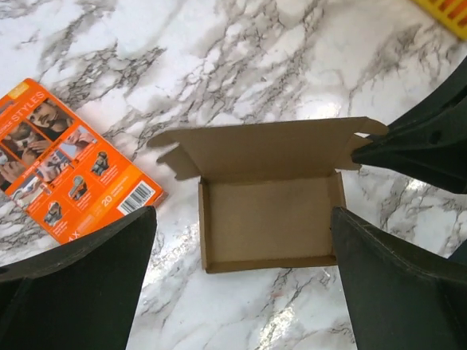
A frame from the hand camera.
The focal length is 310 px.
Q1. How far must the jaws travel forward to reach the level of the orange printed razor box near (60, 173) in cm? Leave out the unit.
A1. 11.2

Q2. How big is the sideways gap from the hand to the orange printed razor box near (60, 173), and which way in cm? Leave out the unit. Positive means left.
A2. 18.2

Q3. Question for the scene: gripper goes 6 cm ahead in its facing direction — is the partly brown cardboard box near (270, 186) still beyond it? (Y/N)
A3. Y

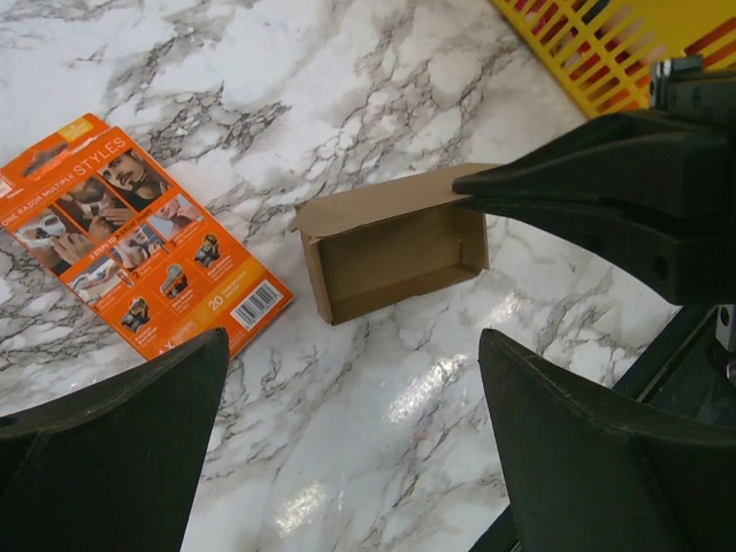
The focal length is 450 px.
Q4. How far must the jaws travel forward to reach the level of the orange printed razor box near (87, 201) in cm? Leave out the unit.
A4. 15.3

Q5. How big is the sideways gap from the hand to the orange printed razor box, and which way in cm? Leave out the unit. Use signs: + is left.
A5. 18.4

